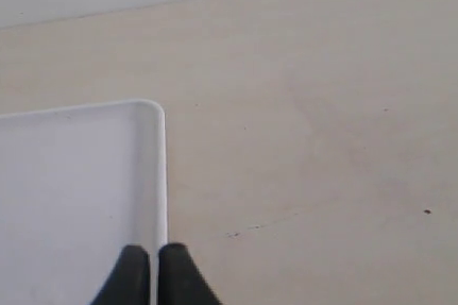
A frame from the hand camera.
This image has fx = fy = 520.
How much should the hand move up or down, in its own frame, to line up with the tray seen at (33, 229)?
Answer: Move the gripper 12.2 centimetres down.
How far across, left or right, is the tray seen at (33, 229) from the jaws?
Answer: Close to 8.8 centimetres left.
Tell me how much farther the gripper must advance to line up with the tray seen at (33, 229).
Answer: 24.0 centimetres.
